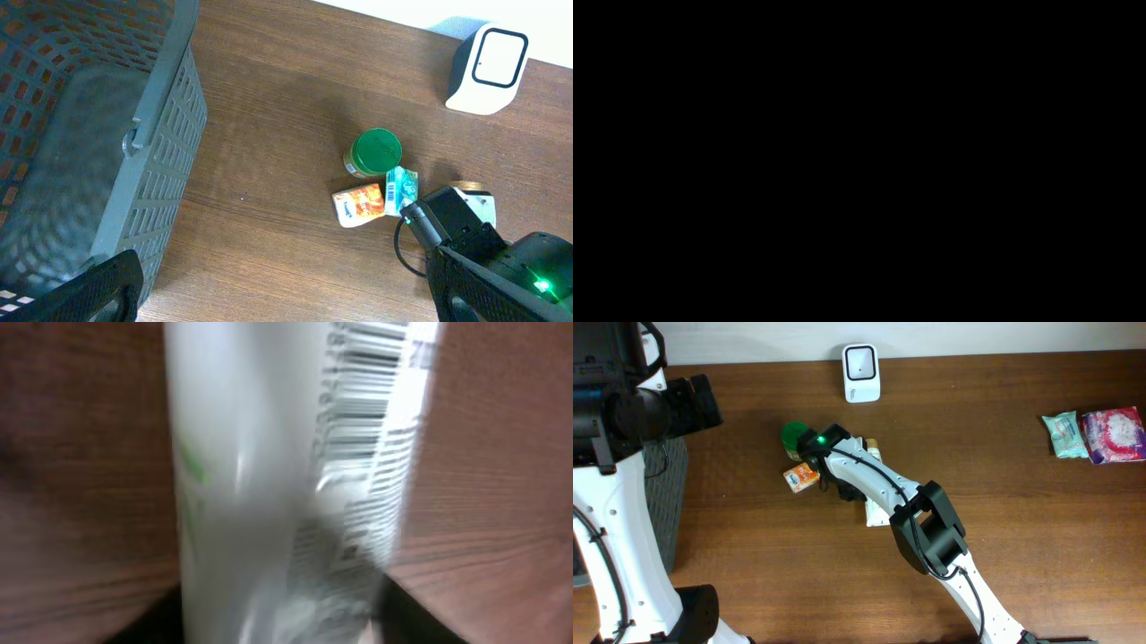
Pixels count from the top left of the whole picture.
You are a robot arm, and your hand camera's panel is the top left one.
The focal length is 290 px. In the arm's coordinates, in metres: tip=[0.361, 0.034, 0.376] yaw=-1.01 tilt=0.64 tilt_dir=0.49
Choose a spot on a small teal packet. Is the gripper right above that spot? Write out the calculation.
Small teal packet: at (400, 186)
Where the gripper would land: (274, 225)
Error right in the picture ≈ 0.196 m
Error up in the picture ≈ 0.062 m
Picture right, in the arm's axes = (cos(yaw), sin(yaw)) = (cos(-1.01), sin(-1.01)) = (0.532, -0.847)
Picture up, in the arm's axes = (-sin(yaw), cos(yaw)) = (0.847, 0.532)
Move = error right × picture right + error up × picture up = 0.196 × (0.532, -0.847) + 0.062 × (0.847, 0.532) = (0.157, -0.133) m
Goal = tip + move = (0.361, 0.034) + (0.157, -0.133) = (0.518, -0.099) m
Distance to move = √(0.157² + (-0.133)²) = 0.206 m
Lined up (within 0.02 m)? 0.206 ≥ 0.02, so no
